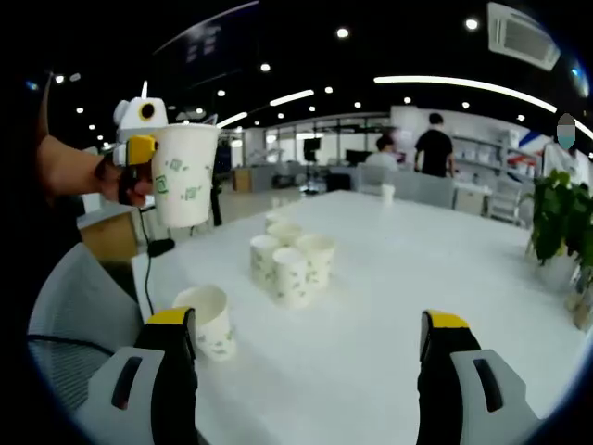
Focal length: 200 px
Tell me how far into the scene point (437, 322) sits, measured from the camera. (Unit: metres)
0.078 m
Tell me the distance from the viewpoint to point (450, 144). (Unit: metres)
1.672 m
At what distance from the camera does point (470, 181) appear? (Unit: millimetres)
3158 mm
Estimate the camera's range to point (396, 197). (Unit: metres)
1.054 m
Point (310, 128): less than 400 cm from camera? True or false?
false
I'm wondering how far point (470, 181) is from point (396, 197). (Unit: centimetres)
390.9 cm
